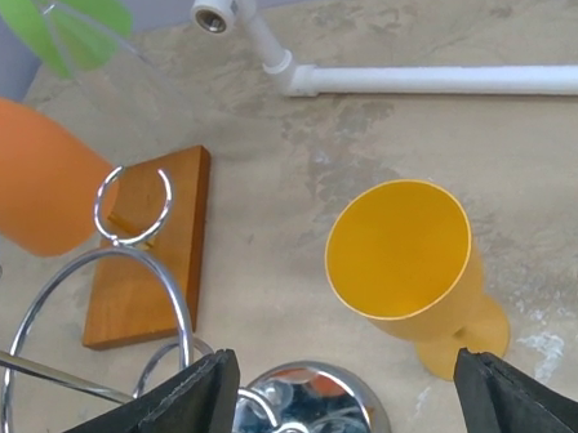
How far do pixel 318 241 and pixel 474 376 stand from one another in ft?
1.317

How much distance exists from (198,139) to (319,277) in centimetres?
25.7

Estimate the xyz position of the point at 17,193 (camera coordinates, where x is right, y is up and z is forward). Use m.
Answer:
(-0.161, 0.013, 0.356)

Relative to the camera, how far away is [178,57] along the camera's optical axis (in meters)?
0.770

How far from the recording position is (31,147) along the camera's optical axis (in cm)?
35.3

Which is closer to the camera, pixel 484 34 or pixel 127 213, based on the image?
pixel 484 34

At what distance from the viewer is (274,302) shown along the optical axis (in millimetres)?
517

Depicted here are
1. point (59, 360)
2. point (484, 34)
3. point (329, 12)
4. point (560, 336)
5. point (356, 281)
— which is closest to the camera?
point (356, 281)

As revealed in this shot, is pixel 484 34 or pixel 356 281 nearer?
pixel 356 281

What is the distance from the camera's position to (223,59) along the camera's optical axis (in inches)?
28.55

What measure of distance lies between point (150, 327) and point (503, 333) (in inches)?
12.73

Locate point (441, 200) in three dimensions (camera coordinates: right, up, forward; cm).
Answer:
(8.5, 0.9, 30.3)

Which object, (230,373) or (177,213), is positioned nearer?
(230,373)

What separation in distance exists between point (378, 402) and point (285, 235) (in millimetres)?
191

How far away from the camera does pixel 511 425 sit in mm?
96

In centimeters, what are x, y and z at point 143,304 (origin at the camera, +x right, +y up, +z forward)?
(-13.9, -8.7, 56.0)

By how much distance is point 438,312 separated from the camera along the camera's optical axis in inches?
11.10

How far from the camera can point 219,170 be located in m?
0.631

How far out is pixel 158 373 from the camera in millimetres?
538

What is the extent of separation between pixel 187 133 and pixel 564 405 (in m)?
0.631

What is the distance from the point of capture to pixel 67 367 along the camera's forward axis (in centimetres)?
59.2

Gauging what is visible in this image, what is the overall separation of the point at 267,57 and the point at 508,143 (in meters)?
0.257

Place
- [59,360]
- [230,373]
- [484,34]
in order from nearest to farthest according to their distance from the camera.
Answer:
[230,373]
[484,34]
[59,360]
